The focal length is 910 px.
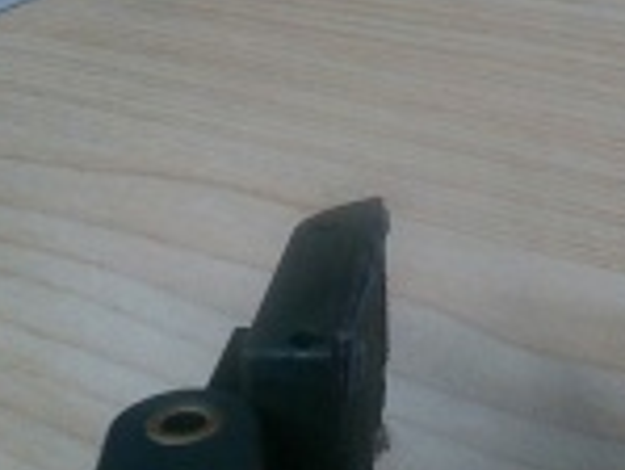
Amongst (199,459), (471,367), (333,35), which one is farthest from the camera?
(333,35)

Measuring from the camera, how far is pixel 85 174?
0.184 metres

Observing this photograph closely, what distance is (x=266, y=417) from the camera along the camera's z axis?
0.077 meters

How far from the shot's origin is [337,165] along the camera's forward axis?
175 millimetres

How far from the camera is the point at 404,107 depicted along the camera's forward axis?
0.597 feet

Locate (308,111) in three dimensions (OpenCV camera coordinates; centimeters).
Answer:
(0.0, -2.5, 18.6)

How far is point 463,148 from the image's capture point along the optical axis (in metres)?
0.173

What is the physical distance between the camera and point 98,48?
0.208 m

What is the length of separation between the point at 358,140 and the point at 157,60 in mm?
52

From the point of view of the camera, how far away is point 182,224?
172 millimetres

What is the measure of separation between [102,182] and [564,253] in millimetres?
89

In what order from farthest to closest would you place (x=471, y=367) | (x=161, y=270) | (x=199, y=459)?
(x=161, y=270) → (x=471, y=367) → (x=199, y=459)

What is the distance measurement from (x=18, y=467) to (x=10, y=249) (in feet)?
0.147

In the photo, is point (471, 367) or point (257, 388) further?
point (471, 367)

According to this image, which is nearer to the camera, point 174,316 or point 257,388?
point 257,388

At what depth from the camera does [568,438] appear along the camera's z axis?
0.436 feet

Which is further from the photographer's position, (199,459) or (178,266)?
(178,266)

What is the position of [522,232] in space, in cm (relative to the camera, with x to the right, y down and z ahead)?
(3.7, 0.0, 15.8)

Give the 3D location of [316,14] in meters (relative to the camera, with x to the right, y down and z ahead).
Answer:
(0.001, -0.049, 0.204)

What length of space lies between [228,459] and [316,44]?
14.2 centimetres

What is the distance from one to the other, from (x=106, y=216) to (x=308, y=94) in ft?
0.154

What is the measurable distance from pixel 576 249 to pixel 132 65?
0.105 metres

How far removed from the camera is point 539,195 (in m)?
0.163
